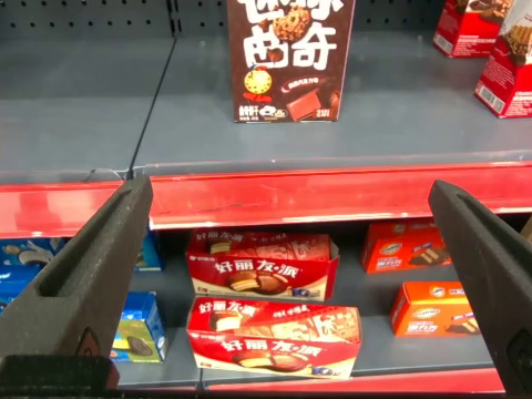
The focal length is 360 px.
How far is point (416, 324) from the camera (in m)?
0.590
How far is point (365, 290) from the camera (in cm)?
67.6
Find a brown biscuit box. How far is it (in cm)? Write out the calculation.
Position in the image: (289, 33)
Opposite edges: (231, 60), (345, 60)
Apparent span = 345 - 231 = 114 px
Actual span ~ 8.9 cm
Distance from the camera = focal length * actual span / apparent span = 360 * 8.9 / 114 = 28.1 cm
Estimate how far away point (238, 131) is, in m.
0.311
